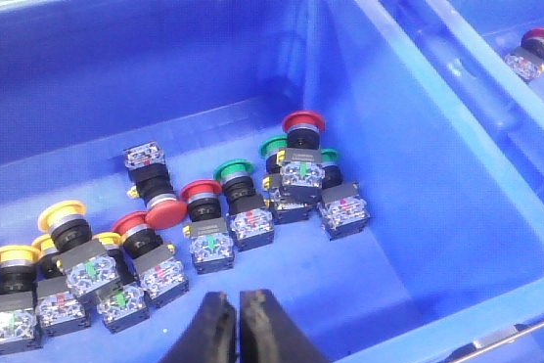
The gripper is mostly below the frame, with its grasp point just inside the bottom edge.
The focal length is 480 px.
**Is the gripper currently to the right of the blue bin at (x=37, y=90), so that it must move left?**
yes

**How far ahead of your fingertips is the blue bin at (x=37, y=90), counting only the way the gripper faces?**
31.6 cm from the fingertips.

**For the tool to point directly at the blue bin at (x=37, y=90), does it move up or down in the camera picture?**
Needs to go up.

